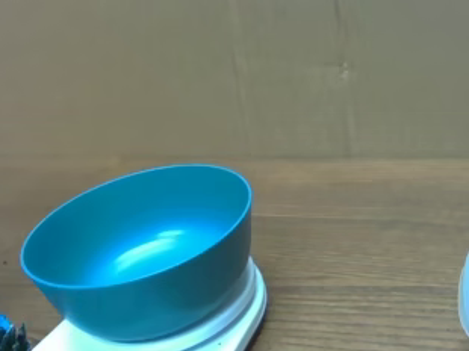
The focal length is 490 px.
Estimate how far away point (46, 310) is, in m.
0.44
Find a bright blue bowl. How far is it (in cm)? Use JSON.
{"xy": [135, 253], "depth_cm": 42.2}
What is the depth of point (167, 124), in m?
0.74
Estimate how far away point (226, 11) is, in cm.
63.2
